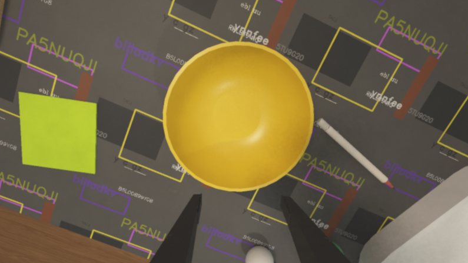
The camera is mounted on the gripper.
| the bowl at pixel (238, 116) forward offset from the jaw tips along the tool axis | 17 centimeters |
| in-plane offset from the gripper's centerline to the tray at pixel (438, 246) | right by 28 centimeters / down by 17 centimeters |
| fingertips → pixel (392, 192) | 28 centimeters |
| the pen distance from fingertips | 22 centimeters |
| pixel (78, 109) alignment move from the gripper's centerline | left by 18 centimeters / up by 1 centimeter |
| L/R of the tile w.r.t. gripper | left |
| the tile approach-axis distance ahead of gripper | 17 centimeters |
| the tray at pixel (438, 246) forward distance from tips along the tool axis | 15 centimeters |
